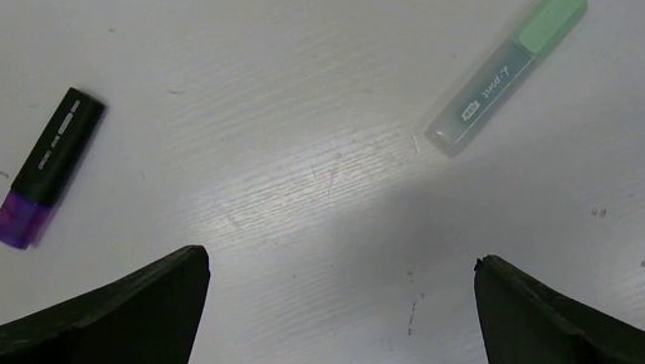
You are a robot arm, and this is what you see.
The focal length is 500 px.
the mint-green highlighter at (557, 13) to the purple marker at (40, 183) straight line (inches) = 12.7
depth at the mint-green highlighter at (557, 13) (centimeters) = 27.7
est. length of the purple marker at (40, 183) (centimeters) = 10.5
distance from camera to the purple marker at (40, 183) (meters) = 0.300
